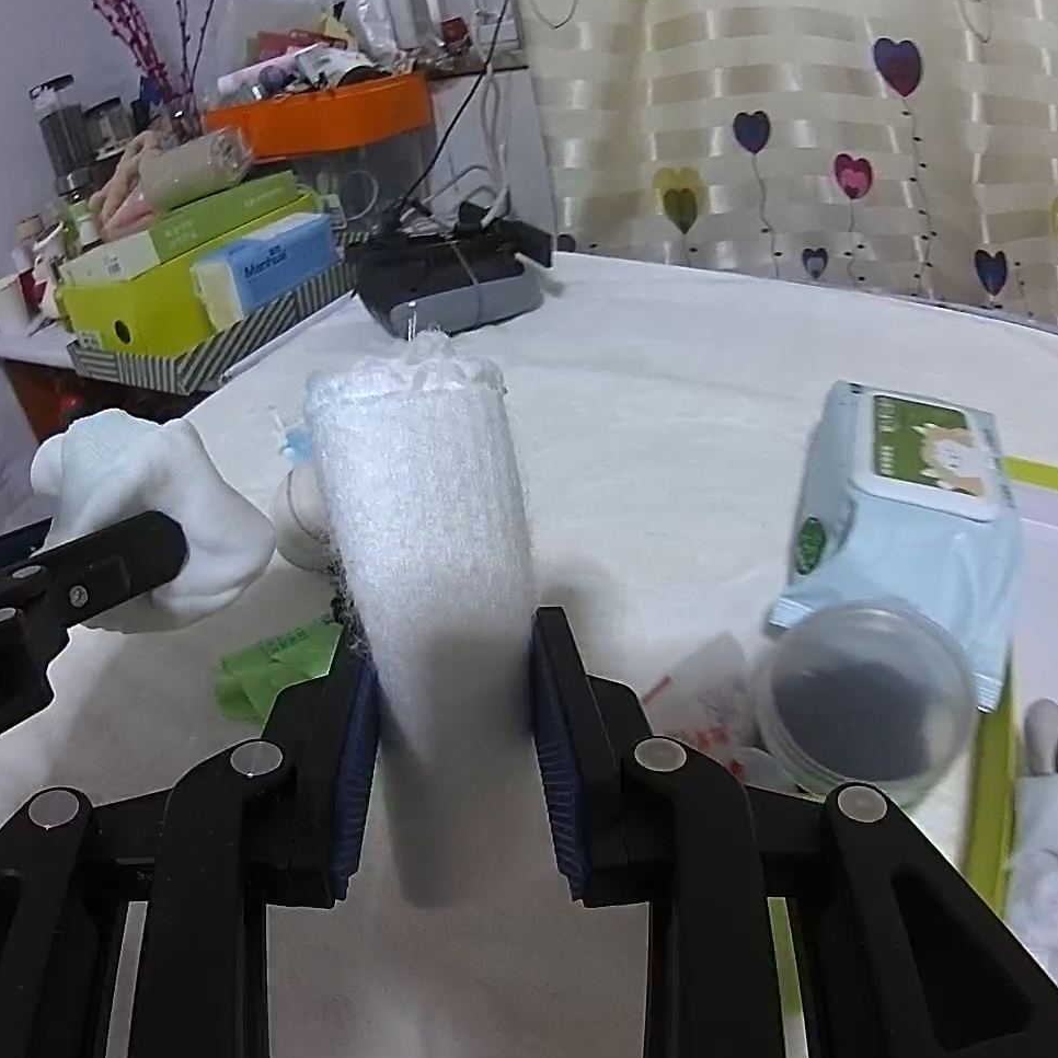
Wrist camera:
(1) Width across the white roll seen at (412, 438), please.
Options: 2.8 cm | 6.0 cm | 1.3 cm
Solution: 2.8 cm
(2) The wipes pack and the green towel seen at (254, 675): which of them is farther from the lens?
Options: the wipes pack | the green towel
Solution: the green towel
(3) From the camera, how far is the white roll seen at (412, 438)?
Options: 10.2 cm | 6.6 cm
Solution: 10.2 cm
